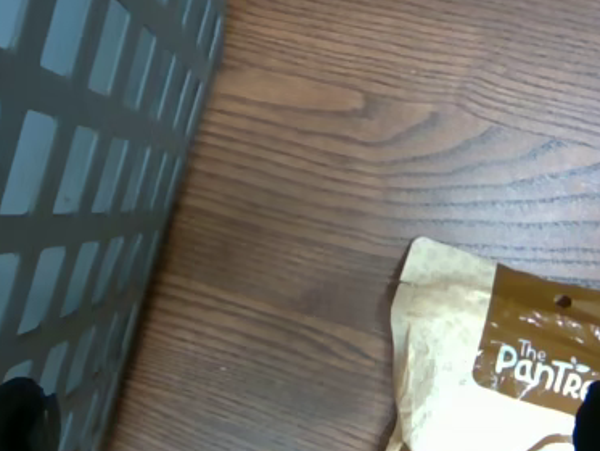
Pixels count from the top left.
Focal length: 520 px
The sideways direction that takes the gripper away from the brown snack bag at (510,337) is left.
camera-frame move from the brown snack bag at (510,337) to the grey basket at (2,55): 0.16 meters to the left, 0.09 meters up and 0.13 meters back
